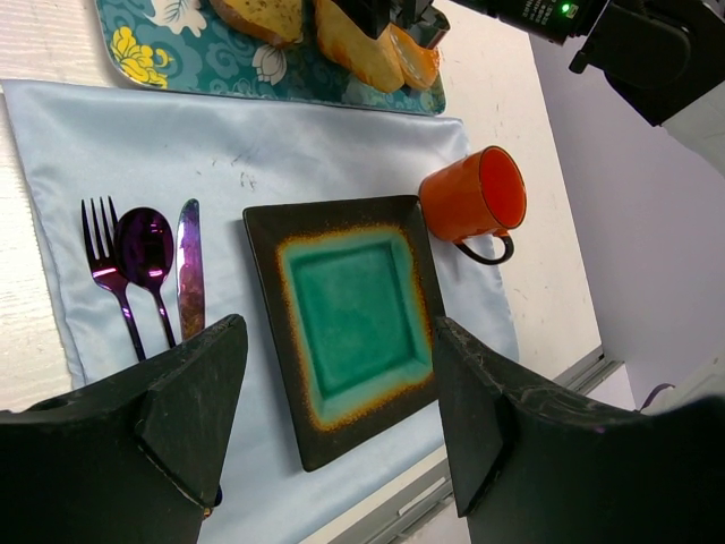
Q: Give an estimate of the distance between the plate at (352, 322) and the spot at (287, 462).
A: 130 mm.
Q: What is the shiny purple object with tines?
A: It is a fork.
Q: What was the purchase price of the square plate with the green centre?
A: The photo cannot show that.
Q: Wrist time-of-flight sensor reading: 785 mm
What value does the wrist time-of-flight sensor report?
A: The wrist time-of-flight sensor reports 785 mm.
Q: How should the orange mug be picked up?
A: Gently, by its handle.
